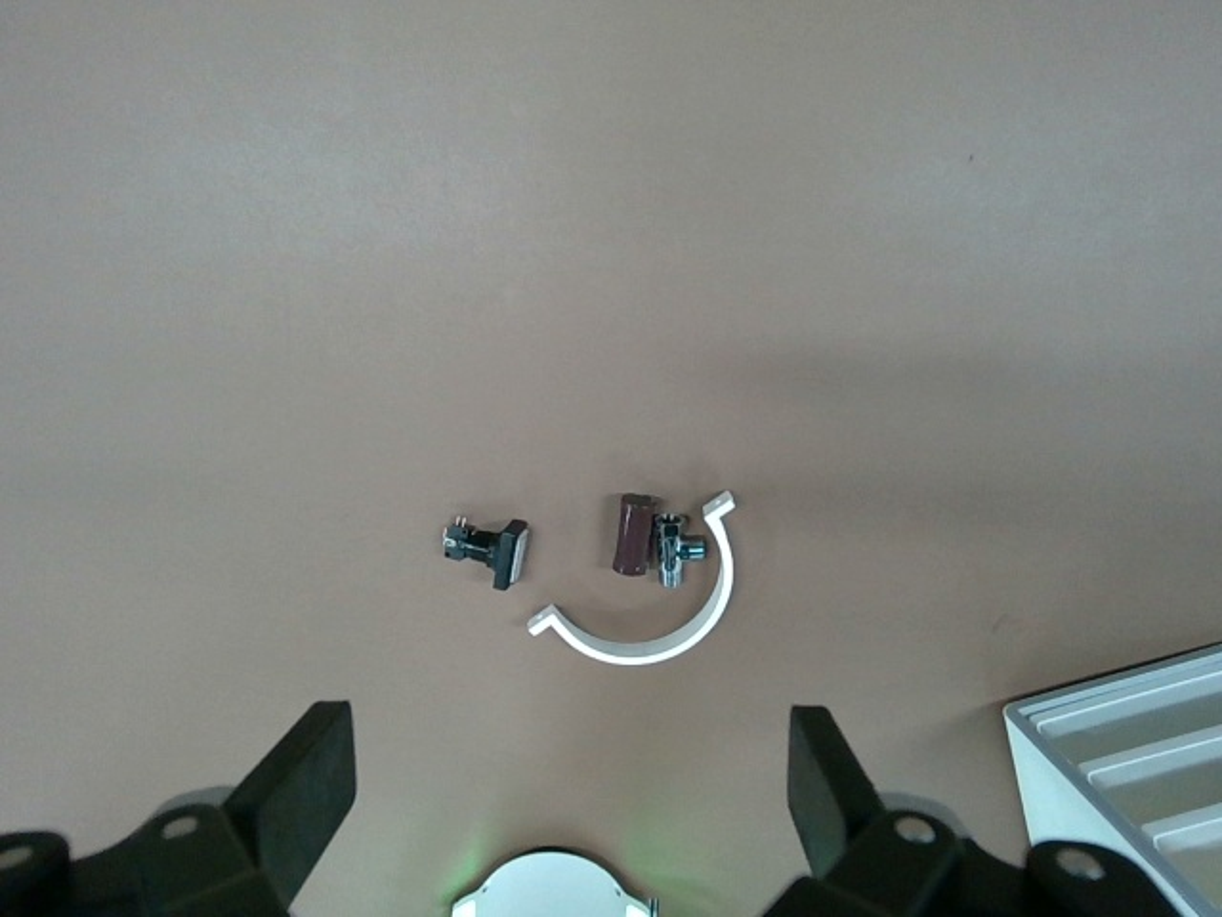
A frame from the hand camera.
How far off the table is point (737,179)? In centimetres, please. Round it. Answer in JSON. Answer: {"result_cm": 0}
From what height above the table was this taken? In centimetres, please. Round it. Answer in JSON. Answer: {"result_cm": 57}
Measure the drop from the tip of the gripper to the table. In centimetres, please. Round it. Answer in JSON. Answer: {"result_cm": 43}
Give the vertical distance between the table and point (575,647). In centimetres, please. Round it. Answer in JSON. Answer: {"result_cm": 2}
